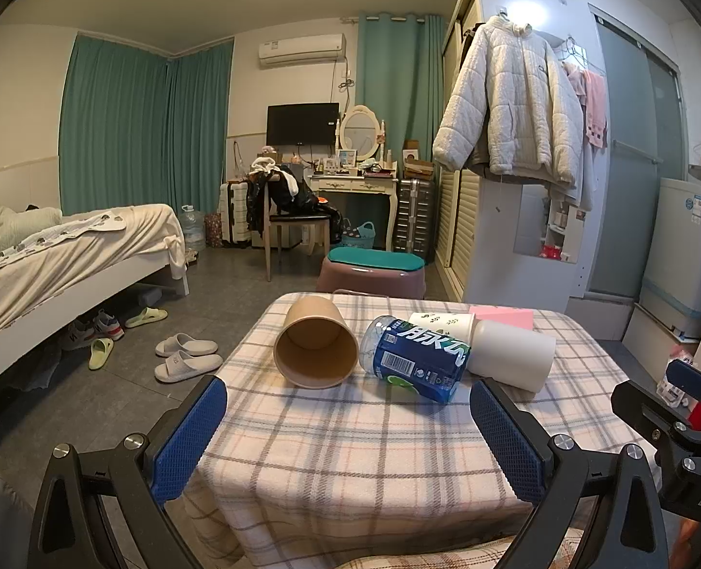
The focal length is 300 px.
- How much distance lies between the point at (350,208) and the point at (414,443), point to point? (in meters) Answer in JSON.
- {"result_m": 2.581}
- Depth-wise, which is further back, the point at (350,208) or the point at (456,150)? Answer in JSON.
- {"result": "point at (350,208)"}
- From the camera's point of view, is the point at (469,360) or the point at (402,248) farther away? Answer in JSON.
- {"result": "point at (402,248)"}
